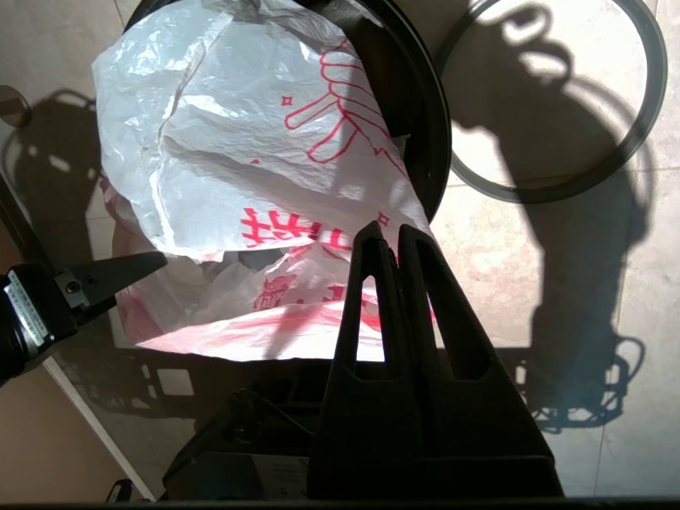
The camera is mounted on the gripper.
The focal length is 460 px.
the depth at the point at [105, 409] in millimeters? 1004mm.
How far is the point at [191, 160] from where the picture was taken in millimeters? 270mm.
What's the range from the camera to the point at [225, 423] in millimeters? 604mm.
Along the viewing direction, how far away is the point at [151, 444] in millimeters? 1029mm.
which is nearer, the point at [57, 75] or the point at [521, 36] The point at [521, 36].
